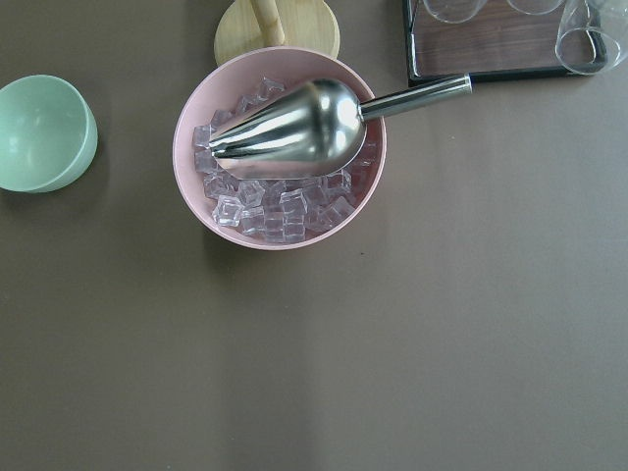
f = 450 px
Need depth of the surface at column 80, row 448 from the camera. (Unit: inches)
Depth: 18.6 in.

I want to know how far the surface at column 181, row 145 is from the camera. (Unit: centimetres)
Around 43.3 cm.

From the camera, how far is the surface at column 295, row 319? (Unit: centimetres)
About 47.7 cm.

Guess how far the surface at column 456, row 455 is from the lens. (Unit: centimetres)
Maybe 43.6 cm.

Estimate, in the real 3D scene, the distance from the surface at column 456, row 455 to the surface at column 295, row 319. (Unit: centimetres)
Around 20.4 cm, point to point.

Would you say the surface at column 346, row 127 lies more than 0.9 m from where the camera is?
No.

